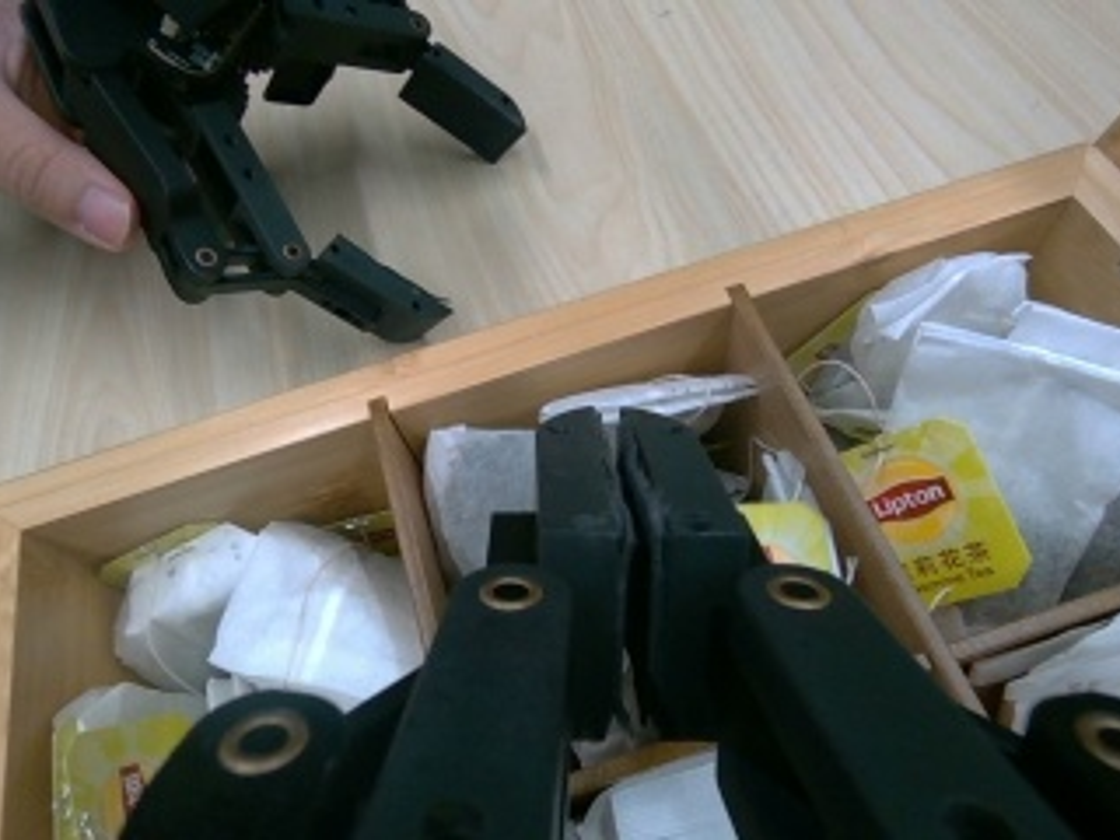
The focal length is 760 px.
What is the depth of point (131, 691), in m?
0.139
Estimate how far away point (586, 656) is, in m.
0.079
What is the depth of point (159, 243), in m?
0.194
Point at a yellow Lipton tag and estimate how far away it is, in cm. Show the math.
Position in the image: (922, 474)
Endpoints: (900, 433), (980, 593)
Apparent span = √((980 - 900)² + (593 - 433)²) = 179 px
True span ≈ 3.0 cm
Depth = focal length × true span / apparent span = 760 × 3.0 / 179 = 12.7 cm
